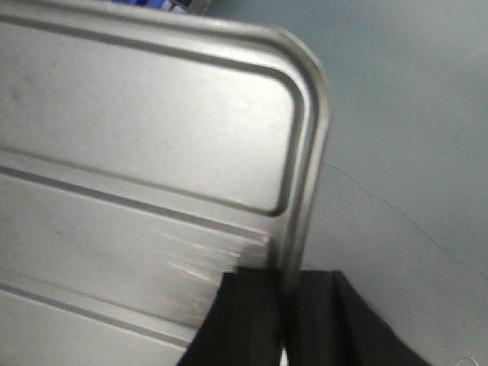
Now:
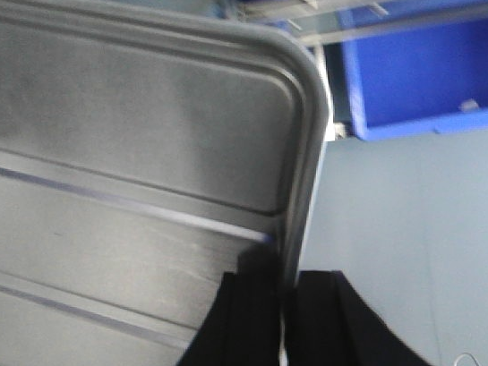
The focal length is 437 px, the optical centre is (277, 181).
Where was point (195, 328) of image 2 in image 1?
[195, 328]
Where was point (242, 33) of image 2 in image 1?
[242, 31]
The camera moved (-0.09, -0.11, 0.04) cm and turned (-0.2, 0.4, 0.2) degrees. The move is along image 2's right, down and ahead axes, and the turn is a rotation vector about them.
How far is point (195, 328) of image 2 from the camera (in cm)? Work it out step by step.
Match in image 1: (195, 328)
Lens distortion: small
Without the rotation = (195, 328) rotated by (0.2, -0.4, -0.2) degrees = (192, 327)
Parallax in x = 192 - 195 = -3 px, too small to triangulate
Depth by eye ≈ 15.9 cm
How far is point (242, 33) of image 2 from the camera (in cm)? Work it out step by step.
Match in image 1: (242, 31)
Lens distortion: small
Without the rotation = (242, 31) rotated by (0.2, -0.4, -0.2) degrees = (238, 29)
Parallax in x = 238 - 242 = -4 px, too small to triangulate
Depth by eye ≈ 10.6 cm
